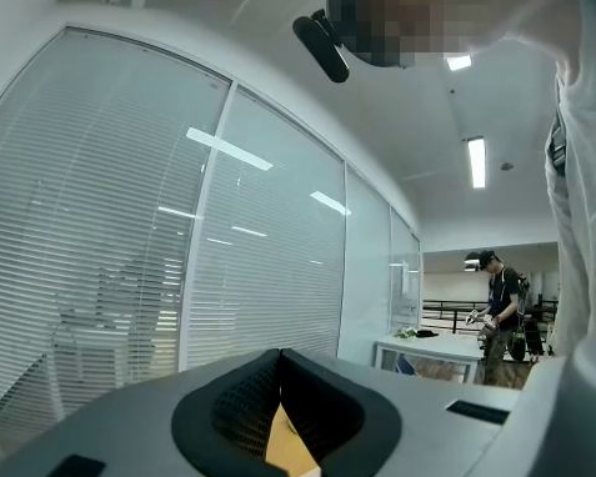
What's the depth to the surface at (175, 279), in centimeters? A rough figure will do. About 63 cm.
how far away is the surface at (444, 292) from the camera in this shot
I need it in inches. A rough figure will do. It's 175 in away.
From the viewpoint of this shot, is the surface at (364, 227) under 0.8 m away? Nope.
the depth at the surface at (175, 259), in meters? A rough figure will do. Its depth is about 0.64 m.
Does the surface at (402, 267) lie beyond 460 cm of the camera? Nope.
